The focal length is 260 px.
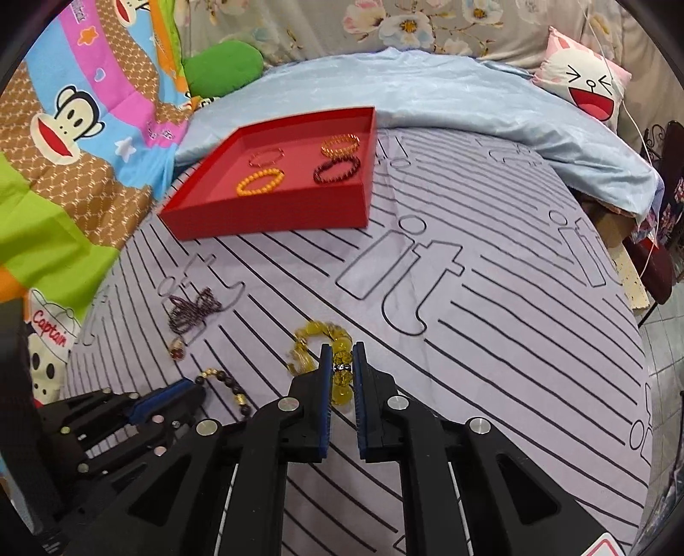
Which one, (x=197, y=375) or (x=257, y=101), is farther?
(x=257, y=101)

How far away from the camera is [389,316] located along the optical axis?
0.189 m

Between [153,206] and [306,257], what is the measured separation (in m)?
0.406

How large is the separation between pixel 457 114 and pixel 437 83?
23.9cm

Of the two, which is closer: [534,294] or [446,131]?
[534,294]

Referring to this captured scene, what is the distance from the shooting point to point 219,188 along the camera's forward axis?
1.133ft

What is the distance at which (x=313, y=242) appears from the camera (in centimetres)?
24.3

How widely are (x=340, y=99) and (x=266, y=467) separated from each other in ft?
1.801

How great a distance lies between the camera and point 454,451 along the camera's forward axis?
61 millimetres

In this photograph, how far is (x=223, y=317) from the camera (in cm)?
21.2

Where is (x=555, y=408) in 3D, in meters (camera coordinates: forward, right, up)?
(0.123, 0.146, -0.083)

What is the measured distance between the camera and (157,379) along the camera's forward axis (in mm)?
185

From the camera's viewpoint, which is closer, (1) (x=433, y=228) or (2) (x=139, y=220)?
(1) (x=433, y=228)

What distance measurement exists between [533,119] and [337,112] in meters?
0.368

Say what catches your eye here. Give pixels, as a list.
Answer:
- dark red bead bracelet (336, 170)
- yellow bracelet (343, 345)
- thin pink-gold bangle (265, 157)
- gold chain bracelet (341, 145)
- orange bead bracelet (260, 180)

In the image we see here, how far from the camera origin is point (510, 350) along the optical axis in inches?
6.15

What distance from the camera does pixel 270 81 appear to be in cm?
70.8

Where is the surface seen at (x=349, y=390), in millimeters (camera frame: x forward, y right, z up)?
(157, 4, -64)
